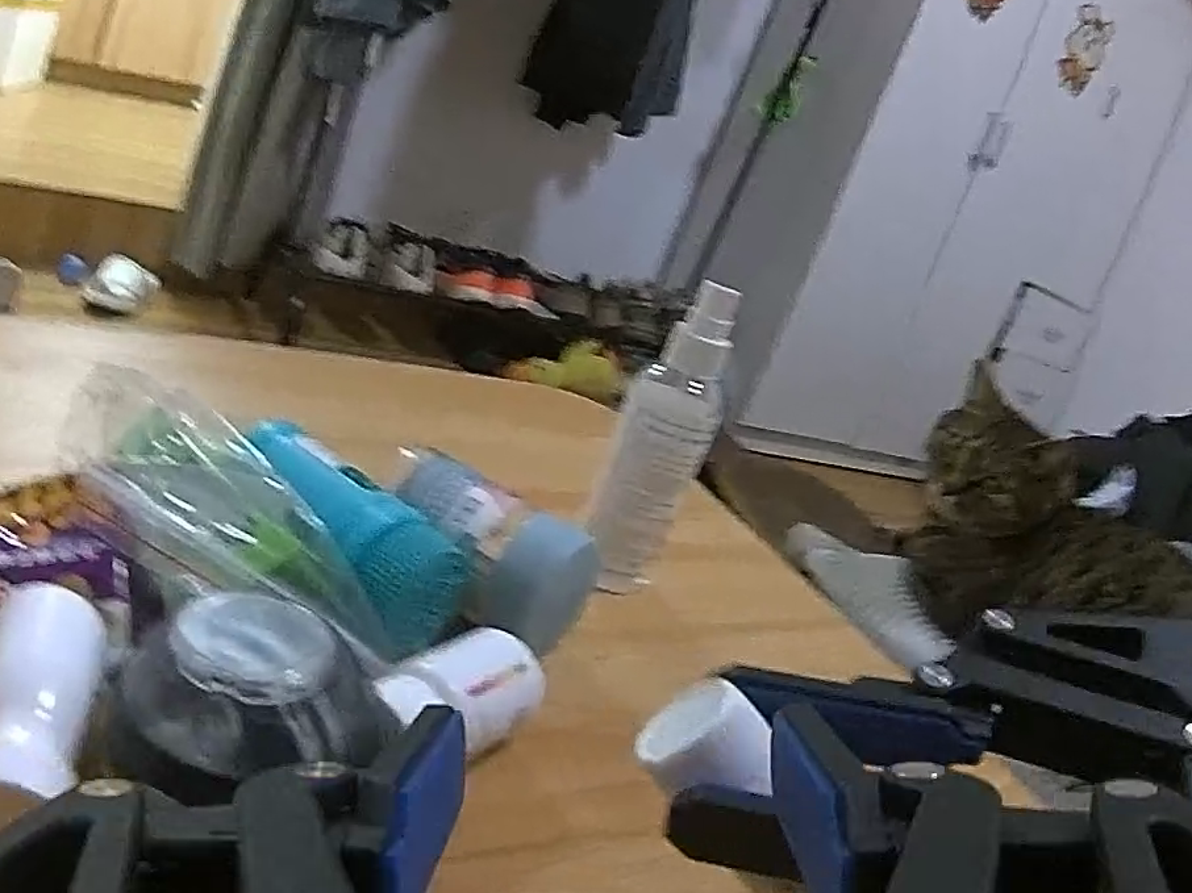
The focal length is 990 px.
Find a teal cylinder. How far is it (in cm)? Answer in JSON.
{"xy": [383, 549], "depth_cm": 29.8}
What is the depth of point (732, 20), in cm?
222.0
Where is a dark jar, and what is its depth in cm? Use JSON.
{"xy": [251, 695], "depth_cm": 20.0}
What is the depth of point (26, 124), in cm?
214.5
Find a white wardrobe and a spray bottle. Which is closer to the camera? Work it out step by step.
White wardrobe: at (1015, 75), depth ≈ 211.5 cm
Spray bottle: at (666, 457), depth ≈ 39.6 cm
Compare the depths: 39.6 < 211.5
Answer: spray bottle
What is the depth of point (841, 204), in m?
2.076
